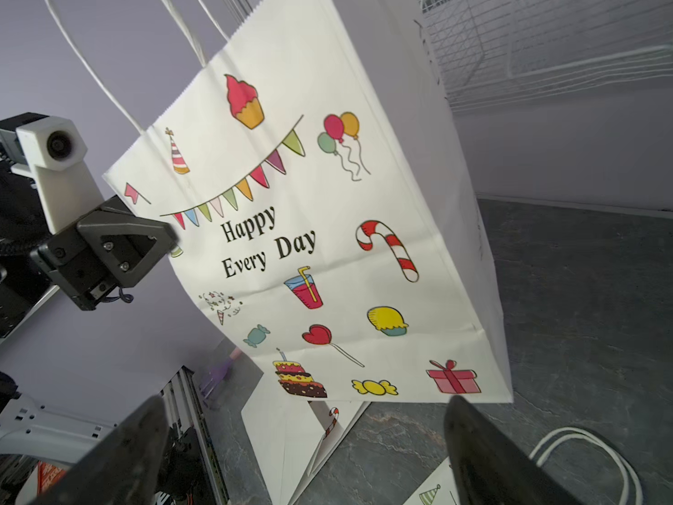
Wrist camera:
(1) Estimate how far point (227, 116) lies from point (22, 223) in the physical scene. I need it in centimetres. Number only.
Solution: 23.7
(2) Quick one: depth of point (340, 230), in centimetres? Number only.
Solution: 16.9
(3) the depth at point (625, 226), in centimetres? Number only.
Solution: 48.3
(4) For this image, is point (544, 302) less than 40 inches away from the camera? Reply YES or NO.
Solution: YES
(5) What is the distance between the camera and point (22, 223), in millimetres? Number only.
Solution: 235
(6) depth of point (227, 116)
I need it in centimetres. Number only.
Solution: 15.1
